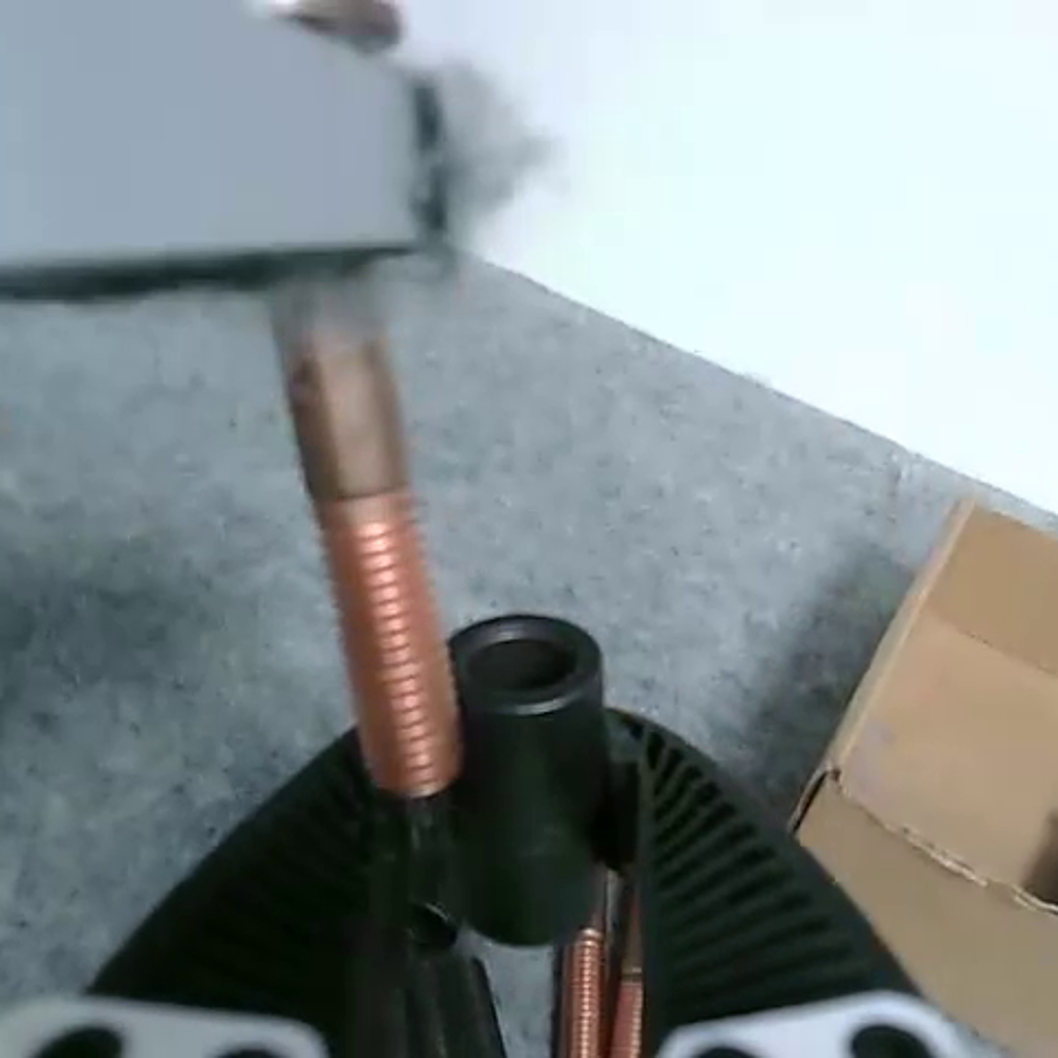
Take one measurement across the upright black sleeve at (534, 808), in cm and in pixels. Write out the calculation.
True size ≈ 4.0 cm
Opposite edges: (526, 617), (541, 945)
Size in the image = √((541 − 526)² + (945 − 617)²) = 328 px
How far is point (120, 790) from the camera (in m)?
0.238
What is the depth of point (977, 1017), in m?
0.228
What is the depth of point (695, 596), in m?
0.347
